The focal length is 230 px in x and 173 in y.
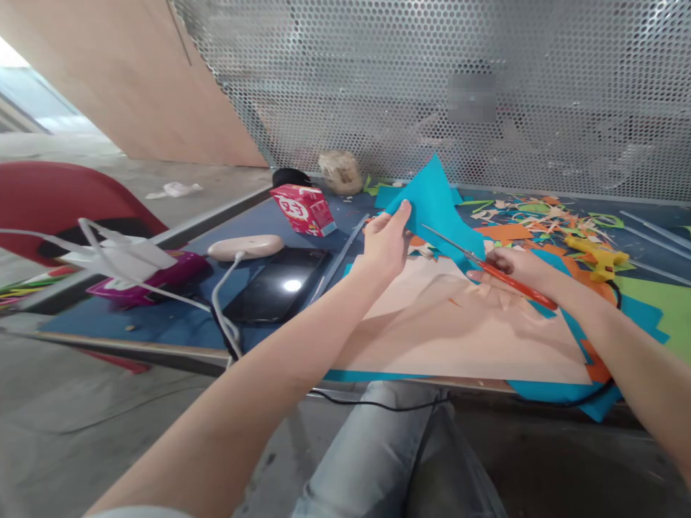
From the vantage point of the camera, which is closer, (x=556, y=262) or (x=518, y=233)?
(x=556, y=262)

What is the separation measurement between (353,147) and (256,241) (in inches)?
16.08

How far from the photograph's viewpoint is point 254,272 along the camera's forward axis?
1.391 feet

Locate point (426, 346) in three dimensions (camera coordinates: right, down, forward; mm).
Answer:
(86, 130, 242)

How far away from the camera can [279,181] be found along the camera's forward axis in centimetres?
61.7

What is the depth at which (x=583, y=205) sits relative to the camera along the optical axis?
400 mm

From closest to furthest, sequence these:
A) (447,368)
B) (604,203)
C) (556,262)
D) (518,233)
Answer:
1. (447,368)
2. (556,262)
3. (518,233)
4. (604,203)

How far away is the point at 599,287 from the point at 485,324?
209 millimetres

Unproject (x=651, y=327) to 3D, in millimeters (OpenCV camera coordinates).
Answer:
(371, 119, 169)

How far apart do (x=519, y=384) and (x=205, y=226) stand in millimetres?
664

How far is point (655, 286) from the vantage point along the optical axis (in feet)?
0.657

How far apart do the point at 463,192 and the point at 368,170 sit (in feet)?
0.877

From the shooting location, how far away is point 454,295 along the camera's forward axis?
28.3 cm

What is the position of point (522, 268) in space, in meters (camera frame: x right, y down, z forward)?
(0.185, 0.014, 0.200)

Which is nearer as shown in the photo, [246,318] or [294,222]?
[246,318]

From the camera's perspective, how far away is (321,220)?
453mm

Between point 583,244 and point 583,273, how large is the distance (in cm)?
8.4

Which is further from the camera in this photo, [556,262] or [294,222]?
[294,222]

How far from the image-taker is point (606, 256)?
247mm

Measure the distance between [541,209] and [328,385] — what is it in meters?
1.136

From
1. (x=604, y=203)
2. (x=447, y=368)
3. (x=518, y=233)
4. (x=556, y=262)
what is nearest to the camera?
(x=447, y=368)

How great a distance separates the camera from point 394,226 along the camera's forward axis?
24.9cm

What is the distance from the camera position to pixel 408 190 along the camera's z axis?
24.8 centimetres
